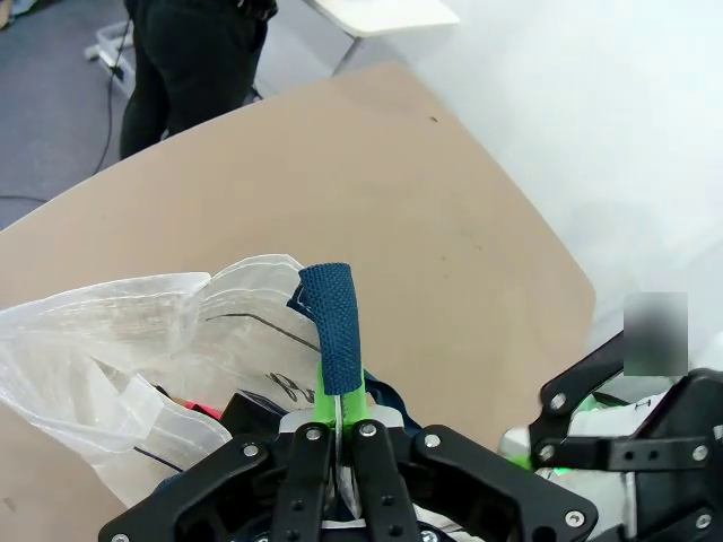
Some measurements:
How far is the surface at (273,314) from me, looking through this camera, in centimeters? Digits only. 17.1
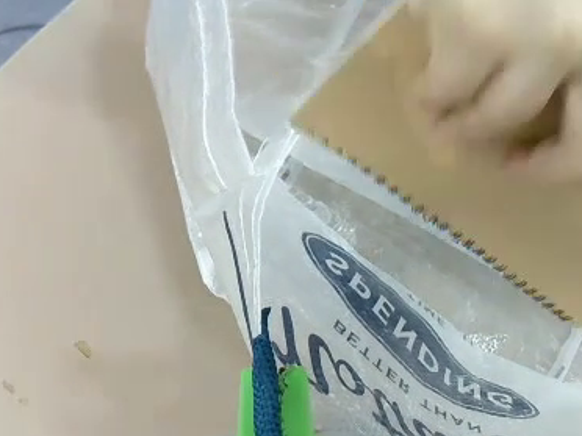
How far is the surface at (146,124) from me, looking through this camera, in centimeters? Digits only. 36.9
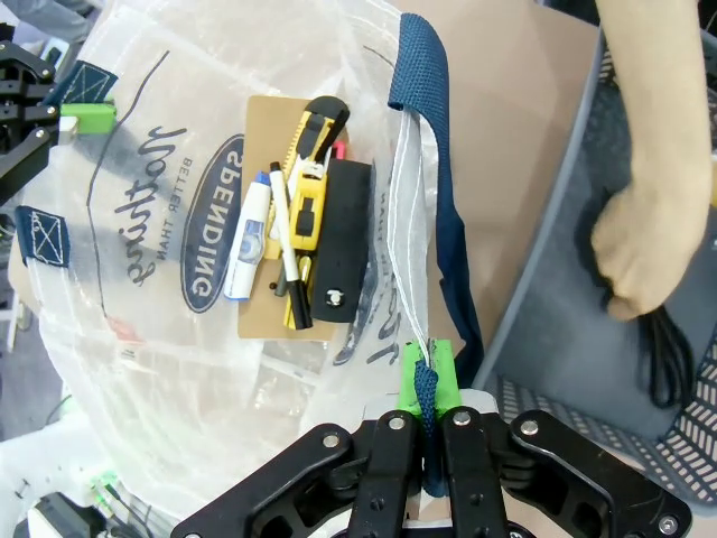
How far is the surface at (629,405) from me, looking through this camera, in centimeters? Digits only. 27.2
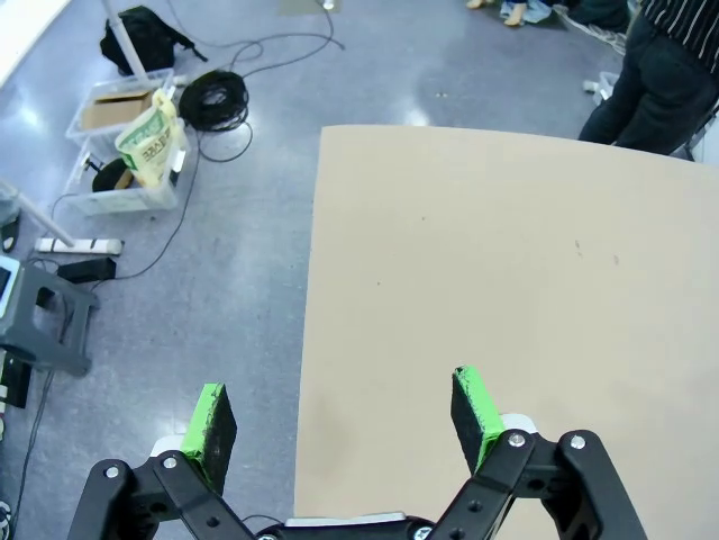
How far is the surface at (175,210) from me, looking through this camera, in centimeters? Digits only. 158.4
